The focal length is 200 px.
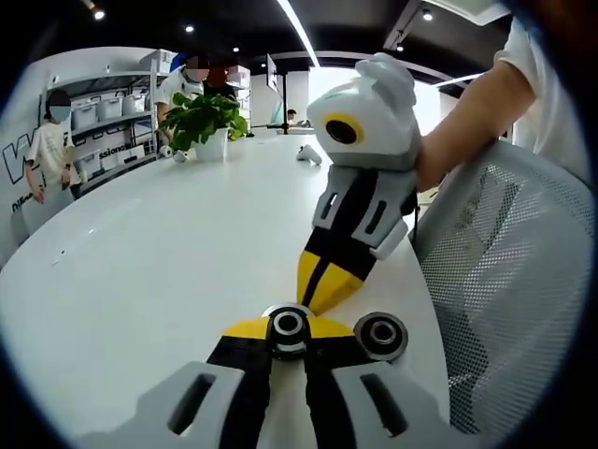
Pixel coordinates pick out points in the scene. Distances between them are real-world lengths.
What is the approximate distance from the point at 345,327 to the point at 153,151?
9.823 ft

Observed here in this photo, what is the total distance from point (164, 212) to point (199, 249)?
16.3 centimetres

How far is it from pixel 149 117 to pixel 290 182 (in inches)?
115.09

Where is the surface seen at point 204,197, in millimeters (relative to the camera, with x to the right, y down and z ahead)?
(-183, -60, 366)

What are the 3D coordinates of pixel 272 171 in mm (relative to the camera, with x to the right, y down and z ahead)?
(-62, -153, 524)

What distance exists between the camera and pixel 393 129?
10.0 centimetres

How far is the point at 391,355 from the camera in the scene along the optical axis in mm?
96

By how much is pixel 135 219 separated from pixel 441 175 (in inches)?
18.70

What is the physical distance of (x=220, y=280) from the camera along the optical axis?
179 mm

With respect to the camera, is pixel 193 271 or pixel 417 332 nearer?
pixel 417 332

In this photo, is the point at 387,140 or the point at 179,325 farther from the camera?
the point at 179,325

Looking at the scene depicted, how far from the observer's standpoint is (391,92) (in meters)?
0.093

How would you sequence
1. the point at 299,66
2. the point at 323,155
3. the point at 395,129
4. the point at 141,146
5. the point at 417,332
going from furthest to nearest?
the point at 299,66, the point at 141,146, the point at 323,155, the point at 417,332, the point at 395,129

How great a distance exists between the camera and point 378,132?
104 millimetres

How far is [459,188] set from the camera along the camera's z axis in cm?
18.6

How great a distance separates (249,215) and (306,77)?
19.565ft

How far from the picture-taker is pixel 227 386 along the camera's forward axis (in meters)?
0.047

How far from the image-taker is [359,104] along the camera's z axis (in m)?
0.096

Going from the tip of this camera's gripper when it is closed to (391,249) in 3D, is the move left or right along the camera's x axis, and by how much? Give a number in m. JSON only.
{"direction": "right", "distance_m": 0.062}

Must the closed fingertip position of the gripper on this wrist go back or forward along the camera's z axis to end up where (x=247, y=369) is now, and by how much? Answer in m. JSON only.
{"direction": "back", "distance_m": 0.055}

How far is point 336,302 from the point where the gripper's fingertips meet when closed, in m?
0.034

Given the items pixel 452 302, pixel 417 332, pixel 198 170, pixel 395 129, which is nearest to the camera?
pixel 395 129

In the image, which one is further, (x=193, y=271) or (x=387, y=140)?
(x=193, y=271)

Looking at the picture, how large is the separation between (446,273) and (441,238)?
0.162 ft

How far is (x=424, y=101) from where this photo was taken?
154.82 inches

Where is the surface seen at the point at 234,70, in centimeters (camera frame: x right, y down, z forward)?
(-144.8, -379.5, 349.4)

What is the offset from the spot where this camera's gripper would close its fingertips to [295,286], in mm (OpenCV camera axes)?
(-3, -4, 60)
